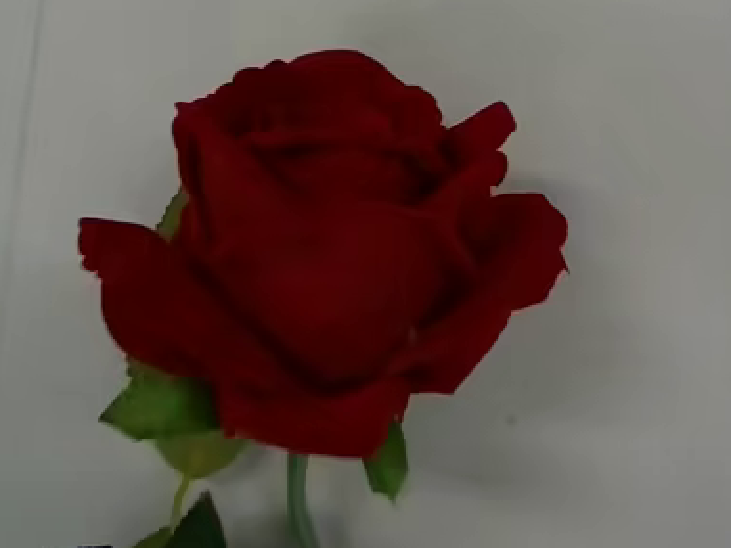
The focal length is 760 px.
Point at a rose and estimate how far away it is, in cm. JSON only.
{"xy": [320, 251], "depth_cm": 12.1}
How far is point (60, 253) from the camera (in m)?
0.206
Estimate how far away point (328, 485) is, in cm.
19.5
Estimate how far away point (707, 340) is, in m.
0.180
